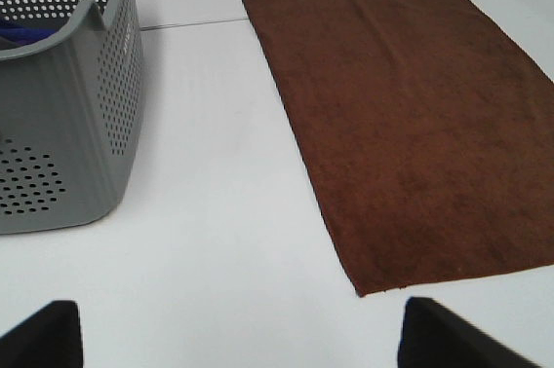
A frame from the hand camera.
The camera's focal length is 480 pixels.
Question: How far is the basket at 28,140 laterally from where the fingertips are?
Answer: Left by 6.1 inches

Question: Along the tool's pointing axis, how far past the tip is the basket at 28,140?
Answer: ~10.1 inches

